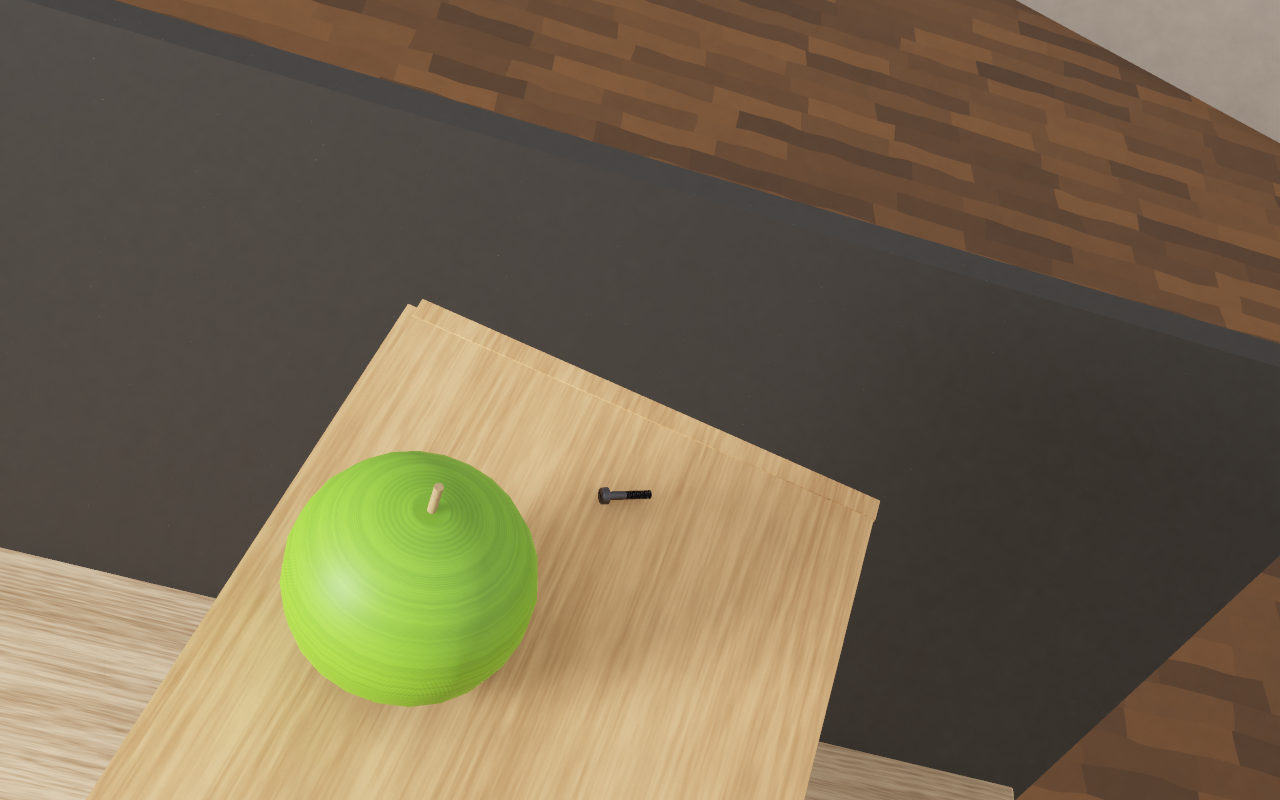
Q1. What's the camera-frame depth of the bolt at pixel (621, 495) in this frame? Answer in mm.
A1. around 475 mm

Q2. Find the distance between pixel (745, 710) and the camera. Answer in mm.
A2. around 440 mm

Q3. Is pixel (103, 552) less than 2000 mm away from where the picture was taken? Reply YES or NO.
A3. YES

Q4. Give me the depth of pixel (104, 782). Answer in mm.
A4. around 371 mm

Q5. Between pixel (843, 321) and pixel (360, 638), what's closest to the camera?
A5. pixel (360, 638)

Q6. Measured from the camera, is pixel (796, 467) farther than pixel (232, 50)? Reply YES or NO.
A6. NO

